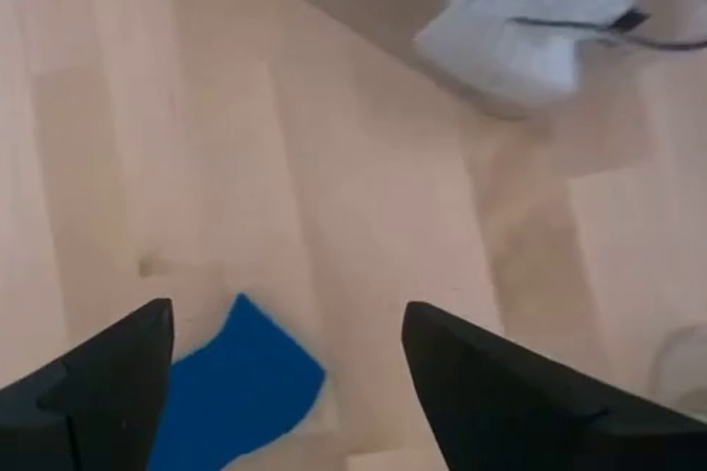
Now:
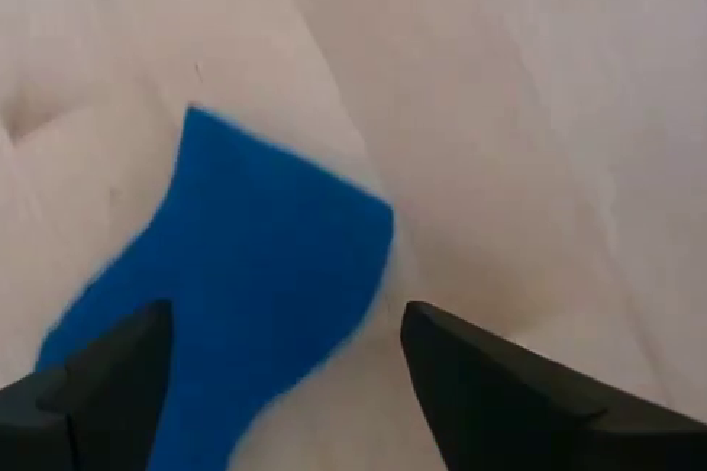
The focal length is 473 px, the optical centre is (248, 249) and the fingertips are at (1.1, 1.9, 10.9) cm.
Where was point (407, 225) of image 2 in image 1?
[333, 383]
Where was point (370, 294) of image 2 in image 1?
[305, 413]
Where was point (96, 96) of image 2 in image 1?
[192, 270]
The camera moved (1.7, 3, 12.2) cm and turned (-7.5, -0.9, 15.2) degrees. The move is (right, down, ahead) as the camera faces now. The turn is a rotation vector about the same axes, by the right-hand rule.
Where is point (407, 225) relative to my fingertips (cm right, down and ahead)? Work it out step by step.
In image 1: (333, 383)
Lens distortion: small
Without the rotation = (333, 383) rotated by (7.5, 0.9, -15.2) degrees = (362, 292)
Parallax in y = 292 - 225 = 67 px
Pixels from centre = 292 - 249 = 43 px
Depth = (focal length × move down - pixels from centre × move ahead) / parallax = (473 × 3 - 43 × 12.2) / 67 = (1419 - 524.6) / 67 = 894.4 / 67 = 13.3 cm
Right of the camera = (x - centre x) × depth / focal length = (407 - 248) × 13.3 / 473 = 4.5 cm
Down from the camera = (y - centre y) × depth / focal length = (225 - 249) × 13.3 / 473 = -0.7 cm
Offset = (right, down, depth) - fingertips = (4.5, -0.7, 13.3) - (1.1, 1.9, 10.9) = (3.4, -2.6, 2.4) cm
Between the fingers? no
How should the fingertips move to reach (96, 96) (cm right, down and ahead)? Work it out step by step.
In image 1: (192, 270)
Lens distortion: small
Without the rotation = (192, 270) rotated by (7.5, 0.9, -15.2) degrees = (199, 222)
Parallax in y = 222 - 96 = 126 px
Pixels from centre = 222 - 249 = -27 px
Depth = (focal length × move down - pixels from centre × move ahead) / parallax = (473 × 3 - (-27) × 12.2) / 126 = (1419 - (-329.4)) / 126 = 1748.4 / 126 = 13.9 cm
Right of the camera = (x - centre x) × depth / focal length = (96 - 248) × 13.9 / 473 = -4.5 cm
Down from the camera = (y - centre y) × depth / focal length = (96 - 249) × 13.9 / 473 = -4.5 cm
Offset = (right, down, depth) - fingertips = (-4.5, -4.5, 13.9) - (1.1, 1.9, 10.9) = (-5.6, -6.4, 3.0) cm
Between the fingers? no
